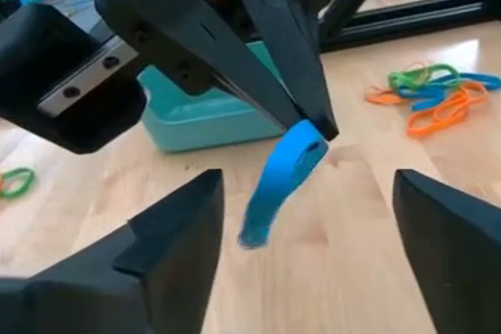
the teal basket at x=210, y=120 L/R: left
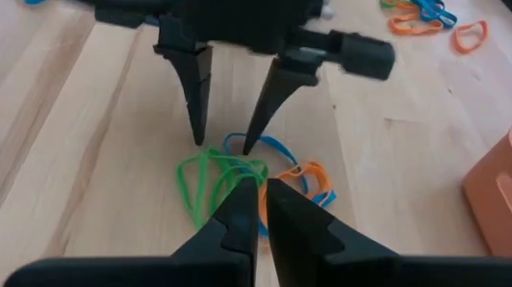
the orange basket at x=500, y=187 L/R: right
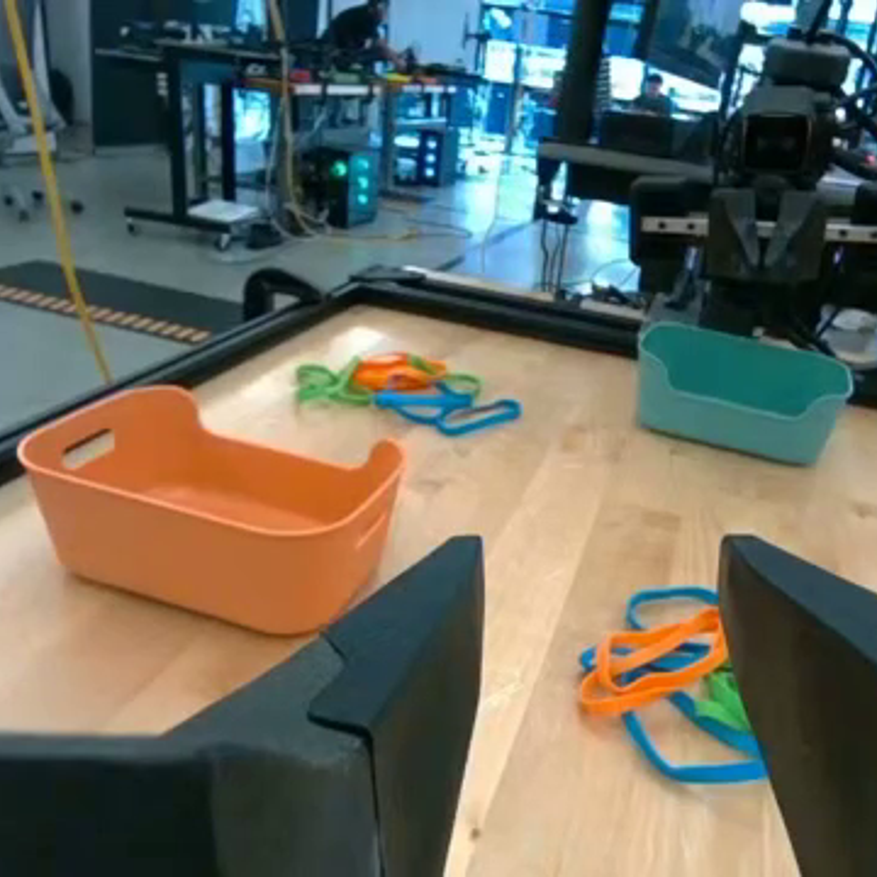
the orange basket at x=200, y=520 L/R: left
